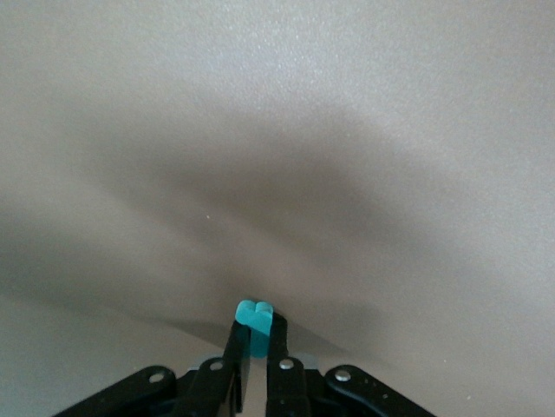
**Question:** The spot at (71, 301) is how far from the camera? Tell me briefly.
**Answer:** Somewhere near 6.1 in.

**Question:** Tell me how far into the scene the spot at (143, 37) sits, measured from the camera. Tell me briefly.
**Answer:** Roughly 4.8 in from the viewpoint.

**Question:** In this picture, how far from the camera is the spot at (139, 88)? Tell me briefly.
**Answer:** Somewhere near 5.0 in.

**Question:** Measure the spot at (196, 317) to the spot at (139, 88), straight line. Tell me briefly.
**Answer:** Estimated: 4.0 in.

**Question:** The spot at (196, 317) is how far from the camera? Tell me briefly.
**Answer:** 6.1 in from the camera.

**Question:** What's the straight distance from the spot at (87, 223) over to the spot at (80, 87)? Tell me briefly.
**Answer:** That's roughly 2.2 in.

**Question:** Depth of the spot at (80, 87) from the viewer? Tell me briefly.
**Answer:** Close to 5.0 in.

